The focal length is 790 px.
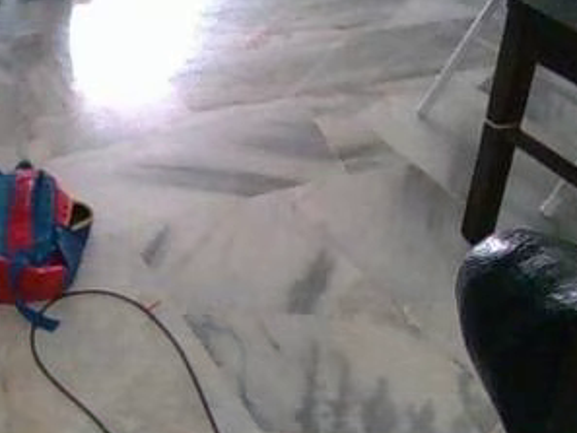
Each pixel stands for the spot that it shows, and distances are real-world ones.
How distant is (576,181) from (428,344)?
28.7 centimetres

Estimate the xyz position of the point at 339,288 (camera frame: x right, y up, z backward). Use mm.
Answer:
(73, -109, -1213)

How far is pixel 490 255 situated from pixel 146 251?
1.211 meters

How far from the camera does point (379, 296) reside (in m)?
1.202

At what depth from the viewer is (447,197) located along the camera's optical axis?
4.611 feet

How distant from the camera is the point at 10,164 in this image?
1.492 metres

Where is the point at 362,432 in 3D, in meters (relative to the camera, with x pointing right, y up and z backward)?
(0.089, -0.268, -1.000)

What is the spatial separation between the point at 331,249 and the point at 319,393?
29.7cm

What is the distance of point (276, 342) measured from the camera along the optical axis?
112.1 centimetres

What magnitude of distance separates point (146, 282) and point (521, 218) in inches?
24.54

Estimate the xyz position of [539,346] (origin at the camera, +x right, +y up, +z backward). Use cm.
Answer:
(2.6, -1.4, -8.6)

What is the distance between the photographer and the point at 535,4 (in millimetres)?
1076

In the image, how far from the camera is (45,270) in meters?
1.156

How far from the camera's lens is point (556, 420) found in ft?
0.270

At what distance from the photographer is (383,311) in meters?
1.175

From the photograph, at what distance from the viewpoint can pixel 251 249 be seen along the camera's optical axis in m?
1.285

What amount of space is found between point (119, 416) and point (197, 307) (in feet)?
0.740
